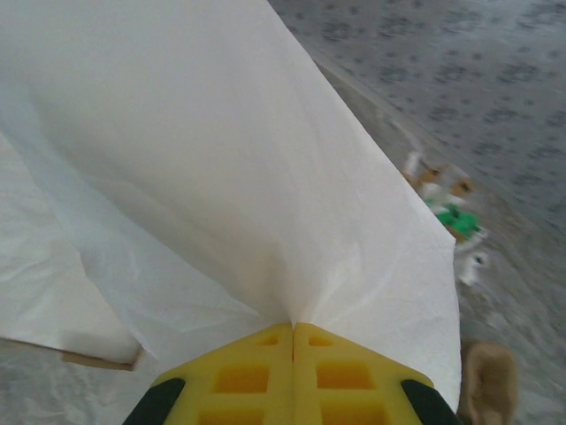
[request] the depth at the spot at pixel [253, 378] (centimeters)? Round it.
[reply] Approximately 7 centimeters
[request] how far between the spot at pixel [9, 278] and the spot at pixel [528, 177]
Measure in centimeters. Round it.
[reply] Approximately 80 centimeters
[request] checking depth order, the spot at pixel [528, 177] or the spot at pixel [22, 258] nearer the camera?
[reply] The spot at pixel [22, 258]
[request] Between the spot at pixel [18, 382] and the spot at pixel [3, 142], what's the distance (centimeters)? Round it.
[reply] Approximately 23 centimeters
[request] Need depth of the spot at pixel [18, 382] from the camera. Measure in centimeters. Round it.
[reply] Approximately 32 centimeters
